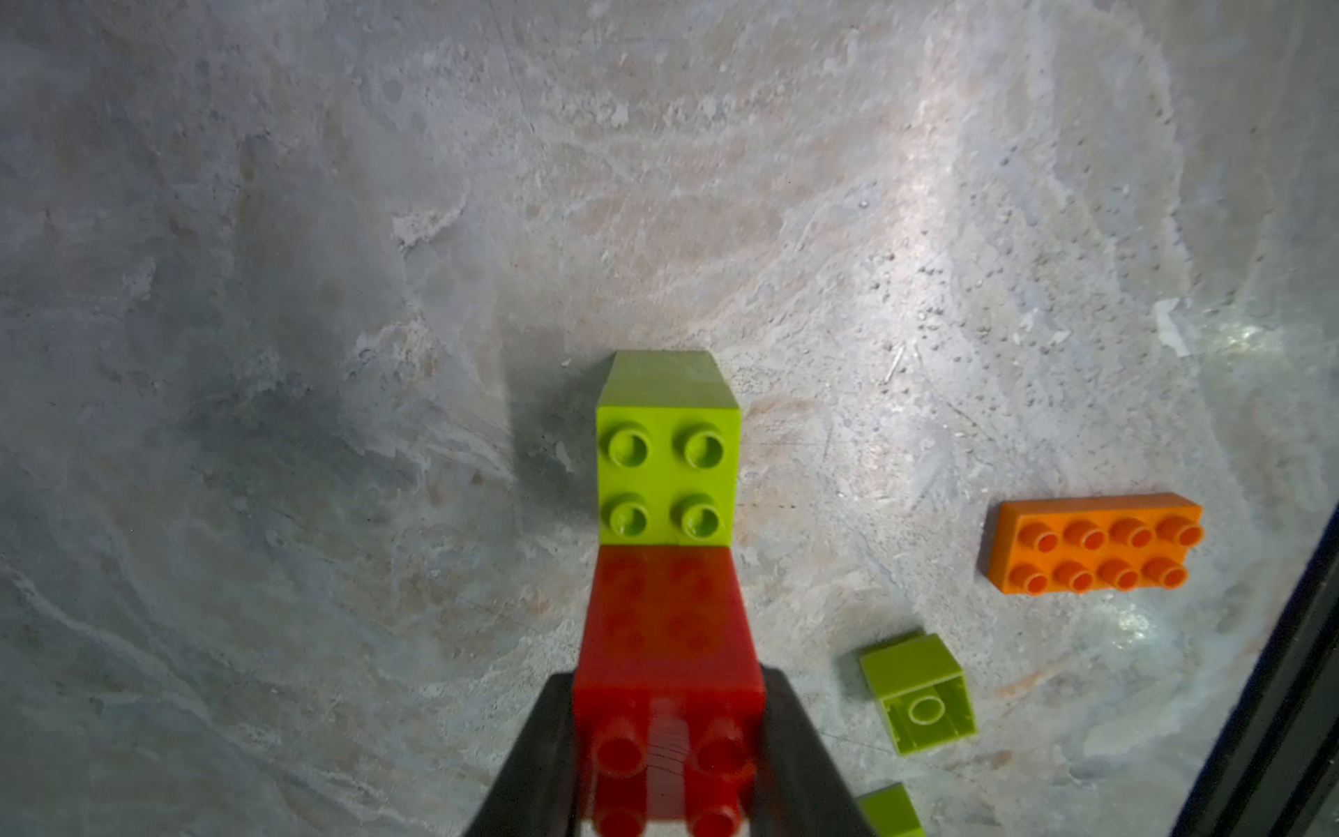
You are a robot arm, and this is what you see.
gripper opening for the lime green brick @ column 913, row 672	3.2 cm
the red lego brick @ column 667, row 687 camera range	7.8 cm
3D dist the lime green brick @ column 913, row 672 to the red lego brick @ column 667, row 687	14.7 cm
